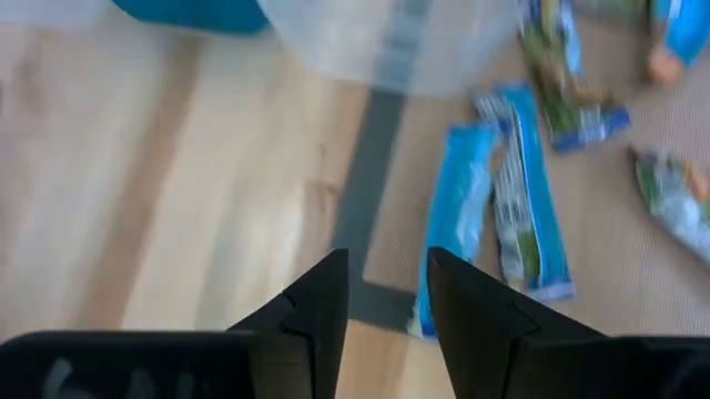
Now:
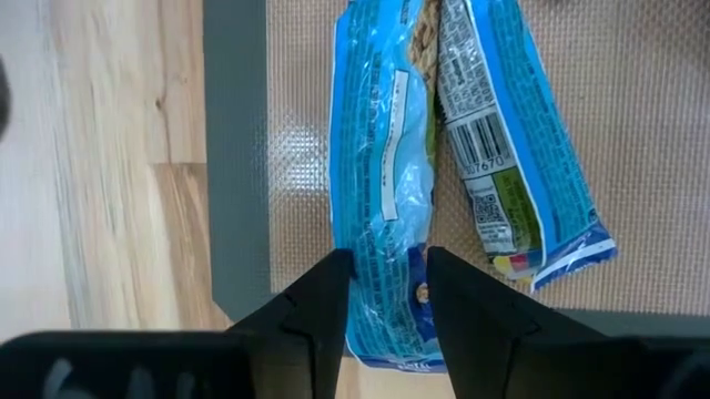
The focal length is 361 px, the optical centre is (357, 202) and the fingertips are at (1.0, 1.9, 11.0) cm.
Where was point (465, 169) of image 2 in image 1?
[501, 227]
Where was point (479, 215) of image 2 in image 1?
[505, 254]
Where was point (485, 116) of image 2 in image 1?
[519, 200]
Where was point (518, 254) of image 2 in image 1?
[524, 280]
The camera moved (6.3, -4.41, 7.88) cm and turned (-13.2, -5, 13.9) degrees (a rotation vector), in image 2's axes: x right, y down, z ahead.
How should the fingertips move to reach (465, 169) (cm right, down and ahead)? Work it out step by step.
Match in image 1: (501, 227)
Lens distortion: small
Corrected for the turn = (501, 227) rotated by (13.2, 5, -13.9) degrees = (534, 101)
Parallax in x = 534 - 465 = 69 px
Pixels from centre = 534 - 357 = 177 px
Depth = (focal length * move right - pixels from centre * move ahead) / parallax = (361 * 6.3 - 177 * 7.88) / 69 = (2274.3 - 1394.76) / 69 = 879.54 / 69 = 12.7 cm
Right of the camera = (x - centre x) * depth / focal length = (465 - 357) * 12.7 / 361 = 3.8 cm
Down from the camera = (y - centre y) * depth / focal length = (169 - 202) * 12.7 / 361 = -1.2 cm
Offset = (right, down, depth) - fingertips = (3.8, -1.2, 12.7) - (1.0, 1.9, 11.0) = (2.8, -3.1, 1.7) cm
Between the fingers? no
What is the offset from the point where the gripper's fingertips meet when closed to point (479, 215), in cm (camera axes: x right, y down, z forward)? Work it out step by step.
Match in image 1: (505, 254)
Lens distortion: small
Corrected for the turn = (505, 254) rotated by (13.2, 5, -13.9) degrees = (542, 129)
Parallax in y = 129 - 215 = -86 px
Pixels from centre = 129 - 202 = -73 px
Depth = (focal length * move down - pixels from centre * move ahead) / parallax = (361 * (-4.41) - (-73) * 7.88) / (-86) = (-1592.01 - (-575.24)) / (-86) = -1016.77 / (-86) = 11.8 cm
Right of the camera = (x - centre x) * depth / focal length = (479 - 357) * 11.8 / 361 = 4.0 cm
Down from the camera = (y - centre y) * depth / focal length = (215 - 202) * 11.8 / 361 = 0.4 cm
Offset = (right, down, depth) - fingertips = (4.0, 0.4, 11.8) - (1.0, 1.9, 11.0) = (3.0, -1.5, 0.8) cm
Between the fingers? maybe
